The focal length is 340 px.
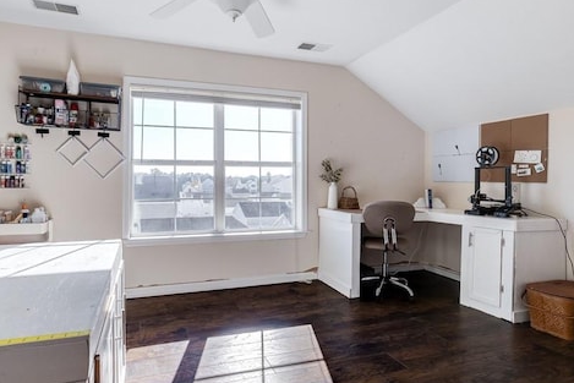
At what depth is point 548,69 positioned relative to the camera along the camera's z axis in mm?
2983

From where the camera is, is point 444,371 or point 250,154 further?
point 250,154

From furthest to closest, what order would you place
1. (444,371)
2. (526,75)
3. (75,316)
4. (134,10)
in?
(526,75)
(134,10)
(444,371)
(75,316)

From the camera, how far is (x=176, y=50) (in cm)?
334

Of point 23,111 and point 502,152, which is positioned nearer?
point 23,111

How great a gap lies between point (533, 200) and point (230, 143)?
9.71ft

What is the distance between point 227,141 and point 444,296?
2.71 m

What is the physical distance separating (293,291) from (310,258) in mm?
526

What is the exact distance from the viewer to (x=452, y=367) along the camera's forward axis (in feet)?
7.37

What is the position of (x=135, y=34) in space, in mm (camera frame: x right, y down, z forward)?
(-1433, -1472, 3076)

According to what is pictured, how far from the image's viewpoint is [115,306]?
1.38 meters

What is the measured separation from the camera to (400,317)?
3027 millimetres

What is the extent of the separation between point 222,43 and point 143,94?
927 mm

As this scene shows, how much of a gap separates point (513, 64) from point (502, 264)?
66.2 inches

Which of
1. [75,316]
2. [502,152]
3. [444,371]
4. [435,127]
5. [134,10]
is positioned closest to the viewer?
[75,316]

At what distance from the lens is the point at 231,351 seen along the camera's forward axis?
230 centimetres

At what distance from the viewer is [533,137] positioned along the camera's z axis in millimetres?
3485

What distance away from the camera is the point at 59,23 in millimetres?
2805

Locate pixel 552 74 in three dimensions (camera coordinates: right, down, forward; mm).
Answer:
(2120, -953, 3009)

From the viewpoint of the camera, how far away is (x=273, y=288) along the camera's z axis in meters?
3.67

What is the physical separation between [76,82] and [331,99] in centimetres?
267

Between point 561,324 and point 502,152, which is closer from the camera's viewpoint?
point 561,324

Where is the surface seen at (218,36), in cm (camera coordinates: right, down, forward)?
(-66, -146, 316)
